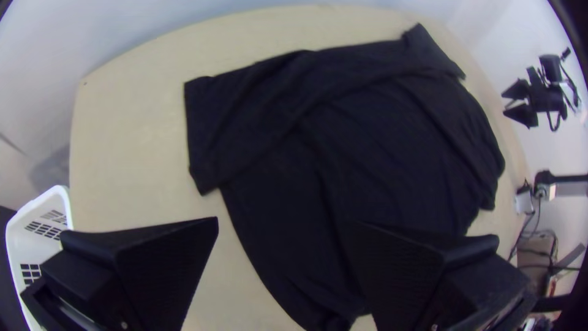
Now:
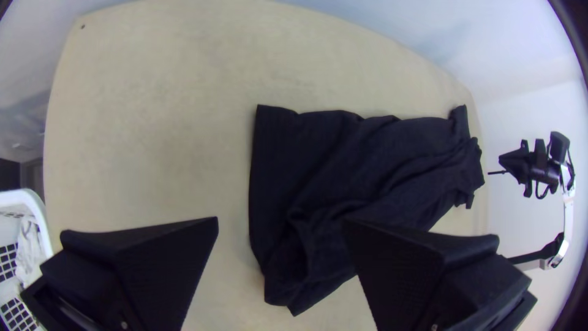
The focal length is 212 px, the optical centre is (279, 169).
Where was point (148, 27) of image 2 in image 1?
[124, 69]
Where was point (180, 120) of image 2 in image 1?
[145, 109]
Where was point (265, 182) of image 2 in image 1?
[198, 126]
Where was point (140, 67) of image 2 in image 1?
[122, 91]
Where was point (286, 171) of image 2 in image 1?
[212, 115]
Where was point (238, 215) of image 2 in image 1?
[182, 154]
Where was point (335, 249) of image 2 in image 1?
[273, 168]
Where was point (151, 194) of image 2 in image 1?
[129, 155]
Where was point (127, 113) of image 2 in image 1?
[116, 116]
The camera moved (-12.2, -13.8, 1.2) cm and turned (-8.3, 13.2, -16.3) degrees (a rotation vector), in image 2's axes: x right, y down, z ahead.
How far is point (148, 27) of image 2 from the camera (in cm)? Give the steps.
In image 1: (124, 69)
Lens distortion: too large to triangulate
Depth ≈ 17.3 cm
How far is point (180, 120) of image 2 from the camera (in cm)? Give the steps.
In image 1: (145, 109)
Lens distortion: too large to triangulate
Depth ≈ 18.4 cm
